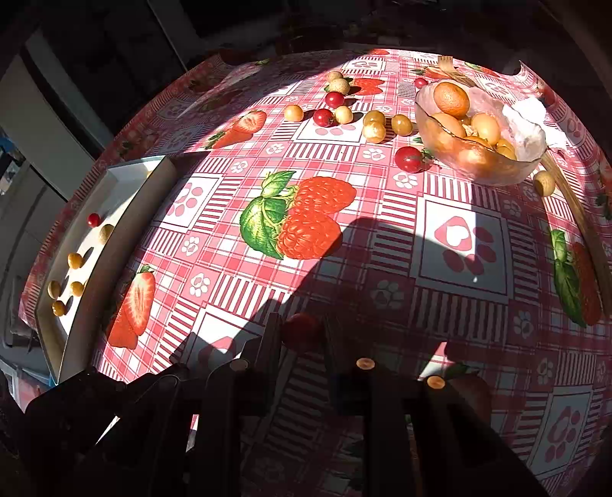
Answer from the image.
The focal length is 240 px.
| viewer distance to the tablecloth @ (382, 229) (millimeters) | 150 |
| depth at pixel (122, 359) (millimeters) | 152 |
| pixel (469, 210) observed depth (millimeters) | 138 |
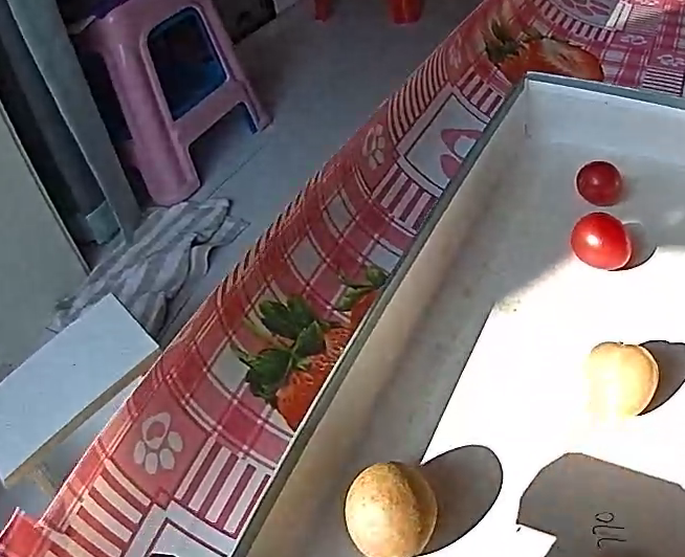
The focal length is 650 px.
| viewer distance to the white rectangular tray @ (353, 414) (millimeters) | 202 |
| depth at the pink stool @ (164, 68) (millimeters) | 1374 |
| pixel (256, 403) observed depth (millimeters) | 215 |
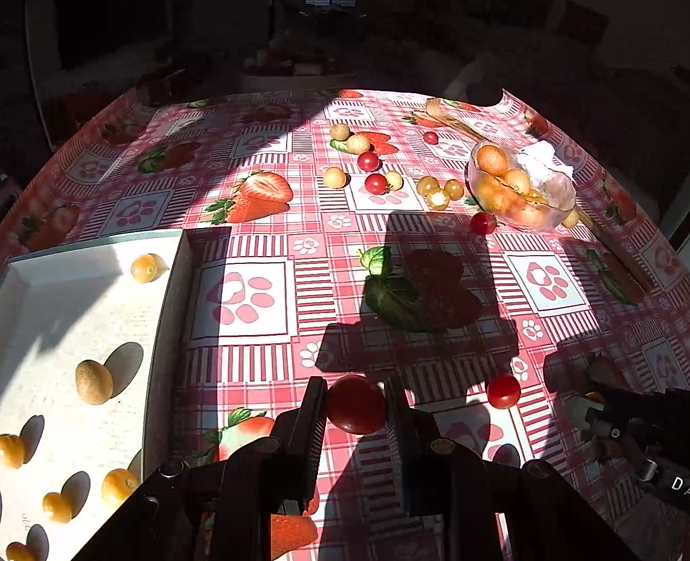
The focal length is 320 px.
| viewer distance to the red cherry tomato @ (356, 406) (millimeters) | 112 |
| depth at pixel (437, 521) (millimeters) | 121 |
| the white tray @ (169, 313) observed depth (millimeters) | 164 |
